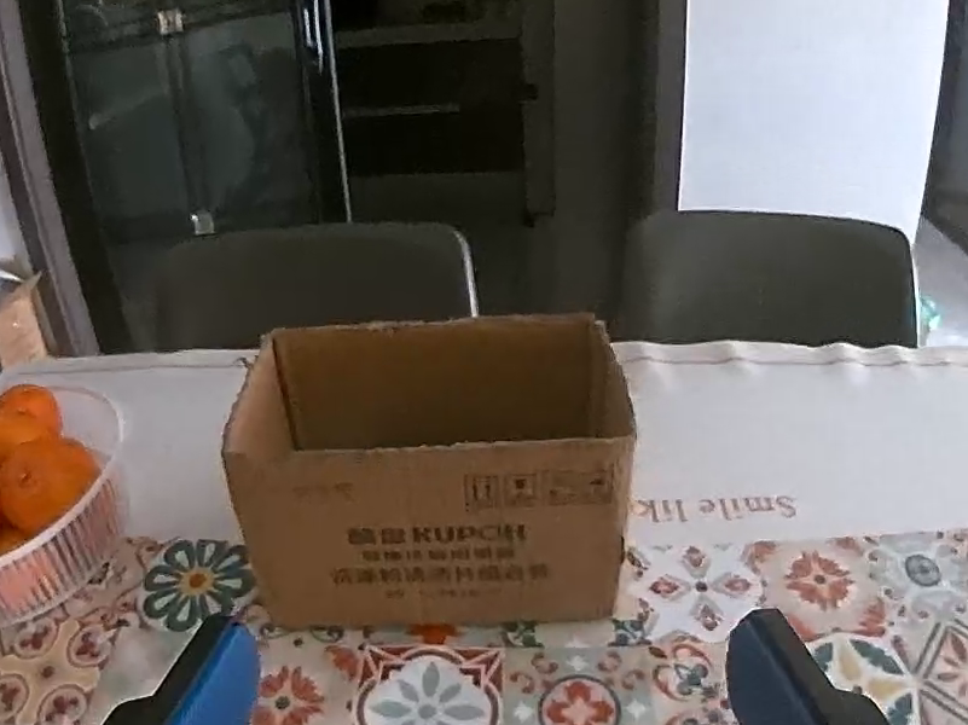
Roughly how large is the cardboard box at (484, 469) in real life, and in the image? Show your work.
Physical span ≈ 22.3 cm
Edges: (228, 478), (631, 465)
Span in the image = √((631 - 228)² + (478 - 465)²) = 403 px
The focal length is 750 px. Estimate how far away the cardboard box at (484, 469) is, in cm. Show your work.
Depth = focal length × physical span / span in the image = 750 × 22.3 / 403 = 41.5 cm
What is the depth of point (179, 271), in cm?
78.4
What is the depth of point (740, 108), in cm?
137.3
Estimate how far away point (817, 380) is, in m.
0.705
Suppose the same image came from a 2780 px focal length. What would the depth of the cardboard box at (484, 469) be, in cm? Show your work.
Depth = focal length × physical span / span in the image = 2780 × 22.3 / 403 = 153.8 cm
